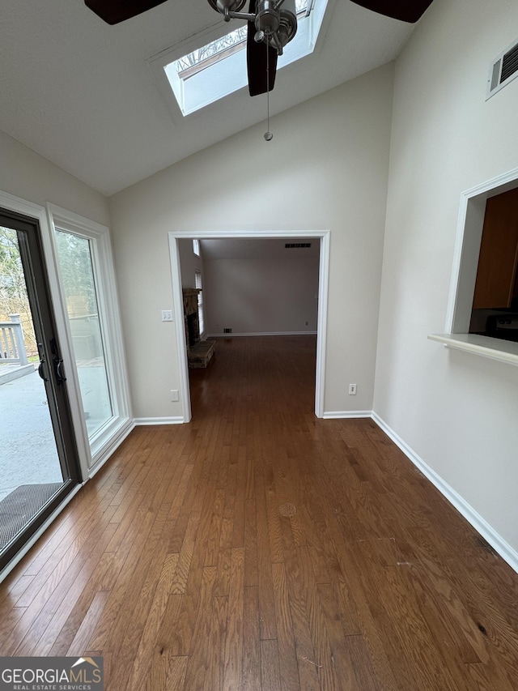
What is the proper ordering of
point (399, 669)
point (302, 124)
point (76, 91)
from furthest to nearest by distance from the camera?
point (302, 124), point (76, 91), point (399, 669)

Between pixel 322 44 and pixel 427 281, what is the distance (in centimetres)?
192

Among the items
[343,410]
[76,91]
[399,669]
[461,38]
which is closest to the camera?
[399,669]

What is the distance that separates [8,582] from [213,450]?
1.50m

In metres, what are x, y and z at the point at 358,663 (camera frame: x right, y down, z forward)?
(0.41, 1.32, 1.11)

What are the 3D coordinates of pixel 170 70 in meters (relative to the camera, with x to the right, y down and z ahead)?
(-0.58, -1.80, 1.74)

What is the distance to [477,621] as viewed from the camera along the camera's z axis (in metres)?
1.24

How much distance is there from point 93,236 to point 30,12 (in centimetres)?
156

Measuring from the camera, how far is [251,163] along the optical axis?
8.57 ft

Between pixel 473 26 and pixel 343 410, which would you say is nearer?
pixel 473 26

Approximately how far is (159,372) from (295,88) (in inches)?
118

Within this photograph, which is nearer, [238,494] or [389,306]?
[238,494]

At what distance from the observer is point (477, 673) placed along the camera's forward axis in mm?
1067

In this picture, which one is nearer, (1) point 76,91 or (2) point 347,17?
(1) point 76,91

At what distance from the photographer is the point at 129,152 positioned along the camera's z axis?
84.3 inches

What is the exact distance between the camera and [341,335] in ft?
9.86

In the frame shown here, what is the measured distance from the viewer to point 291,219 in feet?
8.98

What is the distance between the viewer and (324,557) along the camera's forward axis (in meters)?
1.54

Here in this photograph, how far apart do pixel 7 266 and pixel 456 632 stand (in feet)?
10.0

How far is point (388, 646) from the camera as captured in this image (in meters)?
1.16

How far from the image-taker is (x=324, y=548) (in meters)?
1.60

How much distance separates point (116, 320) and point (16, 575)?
2023 mm

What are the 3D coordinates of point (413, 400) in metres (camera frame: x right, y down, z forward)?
(1.40, 0.50, 2.40)
